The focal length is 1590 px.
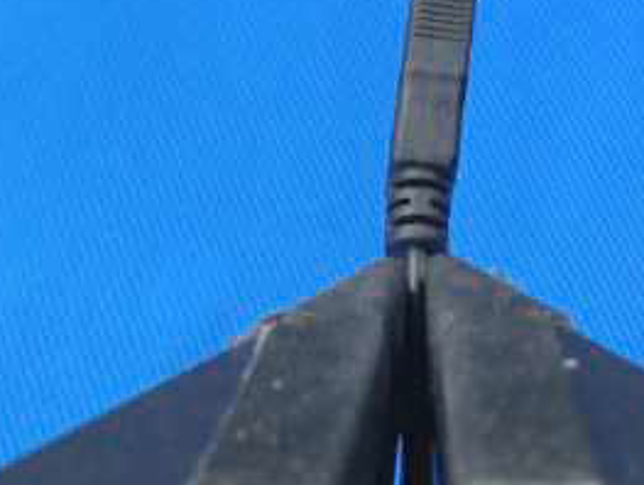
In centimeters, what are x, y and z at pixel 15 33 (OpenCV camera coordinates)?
(-5.3, -3.6, 28.0)

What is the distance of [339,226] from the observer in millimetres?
262

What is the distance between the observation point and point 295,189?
0.265 metres

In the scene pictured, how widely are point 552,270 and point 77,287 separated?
0.077 metres

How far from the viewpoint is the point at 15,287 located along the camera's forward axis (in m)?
0.257

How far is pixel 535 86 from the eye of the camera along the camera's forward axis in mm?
274

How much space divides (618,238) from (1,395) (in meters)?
0.102

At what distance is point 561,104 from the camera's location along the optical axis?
0.273 m

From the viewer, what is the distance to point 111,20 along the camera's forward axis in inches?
11.06

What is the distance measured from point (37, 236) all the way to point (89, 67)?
33 mm

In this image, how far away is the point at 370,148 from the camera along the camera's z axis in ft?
0.882

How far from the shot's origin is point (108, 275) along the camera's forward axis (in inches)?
10.16

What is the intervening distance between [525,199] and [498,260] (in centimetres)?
1.2

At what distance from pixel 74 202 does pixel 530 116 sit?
78 millimetres

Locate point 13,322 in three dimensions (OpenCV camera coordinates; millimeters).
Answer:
(-49, 13, 255)

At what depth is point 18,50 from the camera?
27.9cm

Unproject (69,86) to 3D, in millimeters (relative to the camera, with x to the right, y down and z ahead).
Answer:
(-43, -27, 275)
